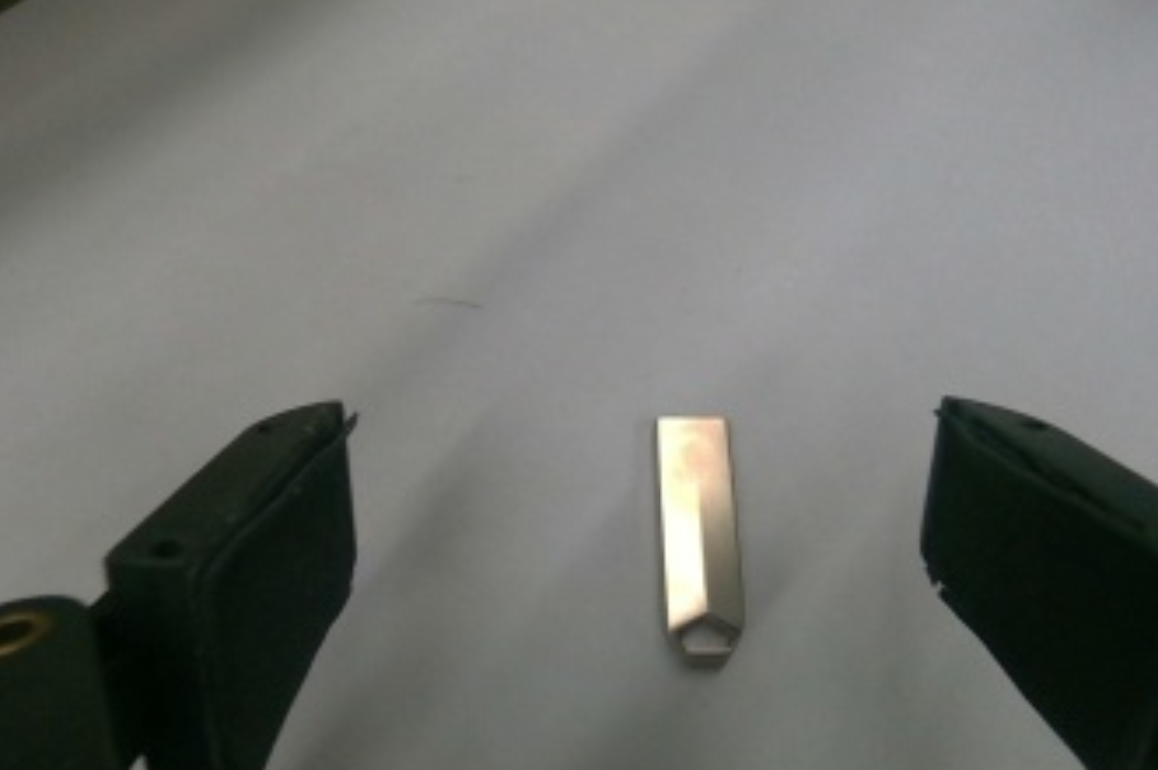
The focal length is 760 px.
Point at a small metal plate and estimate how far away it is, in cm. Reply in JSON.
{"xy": [697, 488], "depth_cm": 12.2}
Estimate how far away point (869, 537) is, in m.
0.123
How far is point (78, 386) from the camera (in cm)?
12.8
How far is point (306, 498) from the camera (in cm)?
7.9
